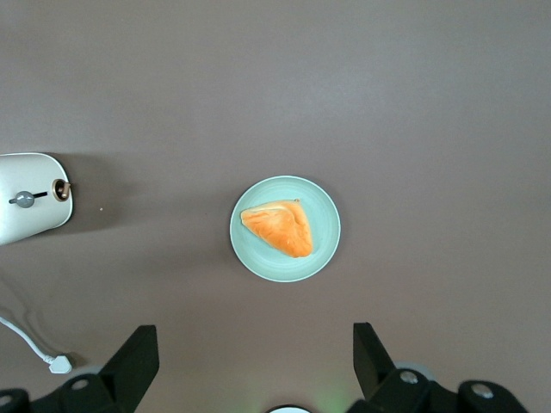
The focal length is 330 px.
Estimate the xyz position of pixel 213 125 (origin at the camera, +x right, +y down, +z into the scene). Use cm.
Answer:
(-11.7, -14.5, 58.7)

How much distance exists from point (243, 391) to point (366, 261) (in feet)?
1.24

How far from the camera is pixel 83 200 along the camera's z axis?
2.005 ft

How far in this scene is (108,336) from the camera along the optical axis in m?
0.67

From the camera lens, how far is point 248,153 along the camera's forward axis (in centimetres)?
59.7

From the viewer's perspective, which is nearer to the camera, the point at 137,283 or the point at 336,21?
the point at 336,21

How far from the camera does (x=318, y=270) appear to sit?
2.101ft

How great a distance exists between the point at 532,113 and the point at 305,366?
64.7 cm

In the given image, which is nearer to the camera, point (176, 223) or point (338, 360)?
point (176, 223)

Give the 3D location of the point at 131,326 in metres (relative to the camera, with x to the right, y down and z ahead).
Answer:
(-0.297, 0.240, 0.661)

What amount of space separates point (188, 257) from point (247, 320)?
6.76 inches

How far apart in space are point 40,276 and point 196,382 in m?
0.38

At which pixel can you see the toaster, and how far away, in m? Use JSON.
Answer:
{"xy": [34, 186], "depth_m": 0.506}

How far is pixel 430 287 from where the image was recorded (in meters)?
0.65

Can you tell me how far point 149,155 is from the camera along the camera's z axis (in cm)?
59.6

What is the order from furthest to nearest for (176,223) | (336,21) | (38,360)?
(38,360) → (176,223) → (336,21)

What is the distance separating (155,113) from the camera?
0.58m

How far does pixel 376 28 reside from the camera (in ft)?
1.83
